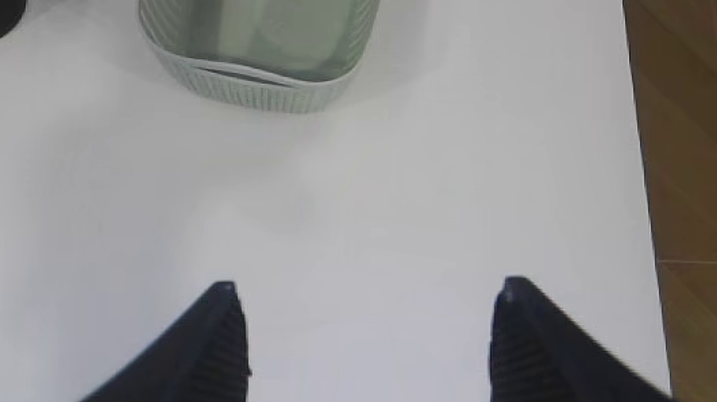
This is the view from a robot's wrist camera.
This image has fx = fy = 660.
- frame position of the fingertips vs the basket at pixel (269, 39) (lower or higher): lower
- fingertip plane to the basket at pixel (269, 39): 16 inches
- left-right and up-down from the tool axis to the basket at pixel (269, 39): 3 inches to the left and 2 inches down
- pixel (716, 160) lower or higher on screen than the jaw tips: higher
